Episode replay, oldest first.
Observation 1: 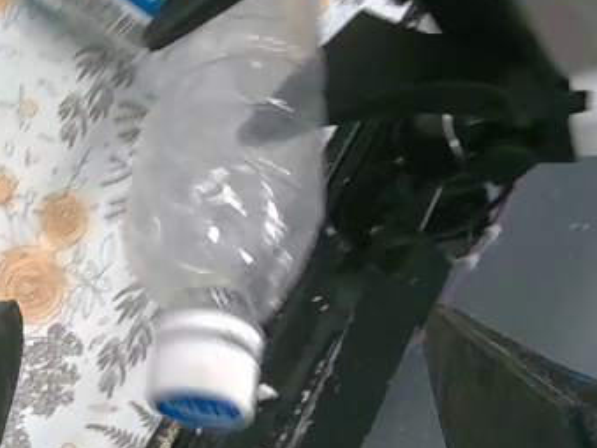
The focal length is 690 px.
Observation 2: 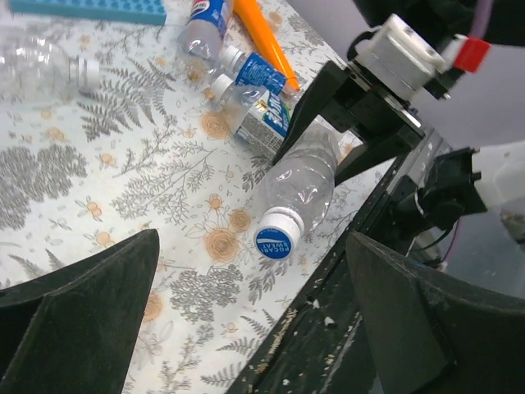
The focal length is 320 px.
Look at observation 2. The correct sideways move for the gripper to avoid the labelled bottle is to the right.
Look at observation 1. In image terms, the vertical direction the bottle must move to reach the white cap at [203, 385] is down.
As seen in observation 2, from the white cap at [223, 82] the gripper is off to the right.
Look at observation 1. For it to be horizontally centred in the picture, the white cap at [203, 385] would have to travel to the right.
